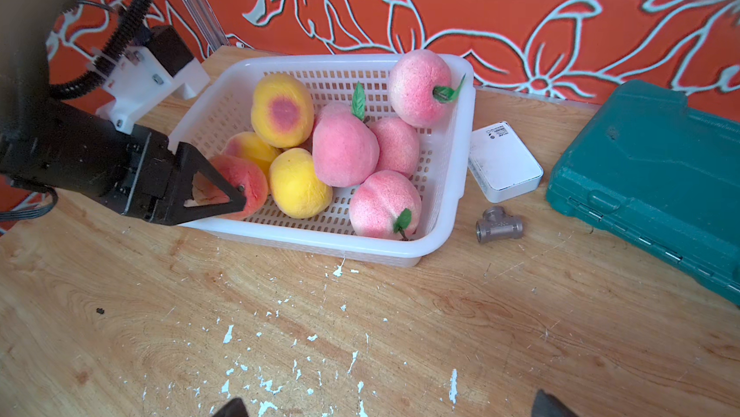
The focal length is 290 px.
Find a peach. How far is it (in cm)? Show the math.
Pixel: (387, 193)
Opposite edges: (351, 200), (421, 208)
Apparent size = √((421 - 351)² + (208 - 200)²) = 70 px
Physical size ≈ 7.5 cm
Distance from the camera = focal length · physical size / apparent size = 290 · 7.5 / 70 = 31.1 cm
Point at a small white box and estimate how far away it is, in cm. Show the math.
Pixel: (506, 170)
Opposite edges: (474, 177), (526, 147)
Apparent size = √((526 - 474)² + (177 - 147)²) = 60 px
Physical size ≈ 7.5 cm
Distance from the camera = focal length · physical size / apparent size = 290 · 7.5 / 60 = 36.2 cm
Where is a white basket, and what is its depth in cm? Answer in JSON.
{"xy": [215, 117], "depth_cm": 40.6}
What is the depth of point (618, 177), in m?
0.30
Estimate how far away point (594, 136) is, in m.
0.33
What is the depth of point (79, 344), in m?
0.36
